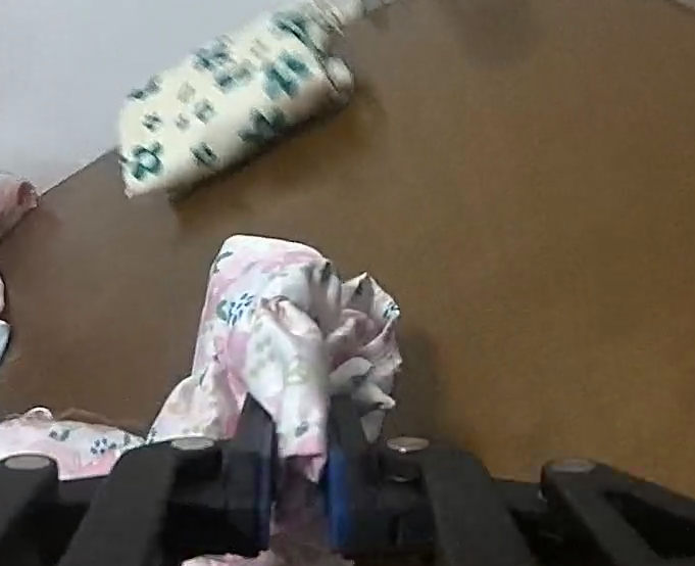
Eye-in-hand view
- pixel (507, 84) depth from viewpoint: 15.1 inches
- camera-to-pixel (47, 61) distance: 27.9 inches
- pixel (110, 119) depth: 29.3 inches
- deeper object, pixel (615, 144) vs pixel (578, 506): pixel (615, 144)
- far object pixel (689, 319) vs pixel (18, 366): pixel (18, 366)
